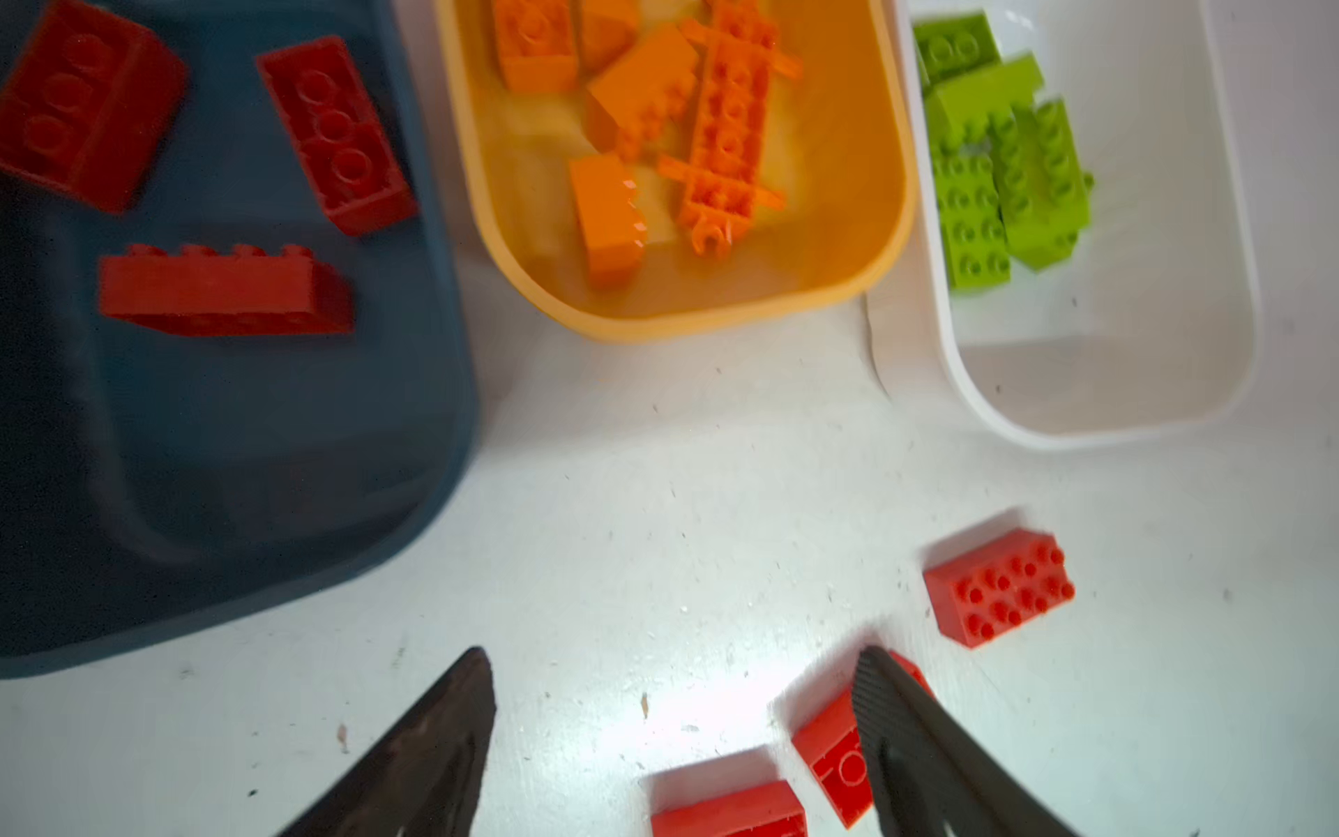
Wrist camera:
Input: Determine the physical width of the red lego @ [309, 74].
Output: 3.3 cm.
Input: Now find how far the red lego @ [309, 74] is from the lime green brick @ [969, 106].
Output: 28.9 cm.
Input: Identify whichever of the lime green brick @ [969, 106] and the red lego @ [309, 74] lies farther from the camera.
Output: The lime green brick.
